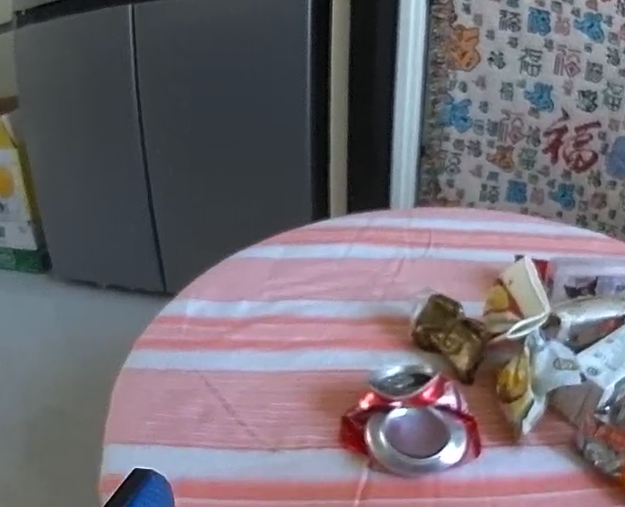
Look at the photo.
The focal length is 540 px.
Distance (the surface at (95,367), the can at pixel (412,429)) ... 109.8 centimeters
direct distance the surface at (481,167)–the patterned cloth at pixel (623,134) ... 30.7 centimeters
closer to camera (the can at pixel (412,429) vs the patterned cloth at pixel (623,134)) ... the can
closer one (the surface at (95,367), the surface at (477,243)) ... the surface at (477,243)
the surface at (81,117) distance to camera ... 126.9 centimeters
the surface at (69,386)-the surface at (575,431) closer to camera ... the surface at (575,431)
